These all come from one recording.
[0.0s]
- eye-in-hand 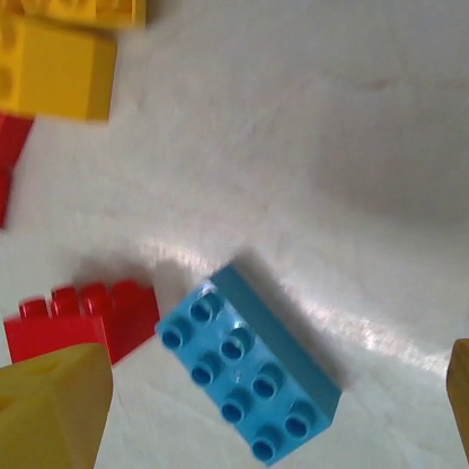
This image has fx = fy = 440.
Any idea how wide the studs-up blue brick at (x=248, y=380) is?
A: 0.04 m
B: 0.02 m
A: 0.04 m
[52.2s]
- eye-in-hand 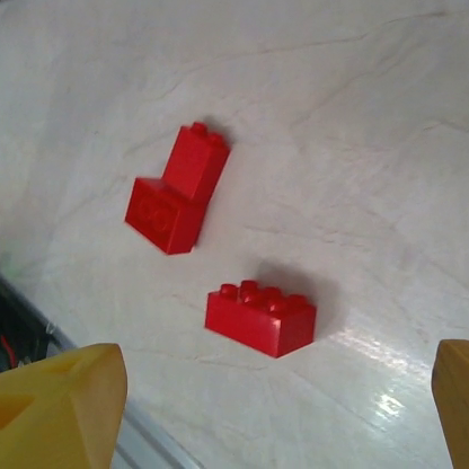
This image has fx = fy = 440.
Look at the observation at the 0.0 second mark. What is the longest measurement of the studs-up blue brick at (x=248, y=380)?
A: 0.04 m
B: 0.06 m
B: 0.06 m
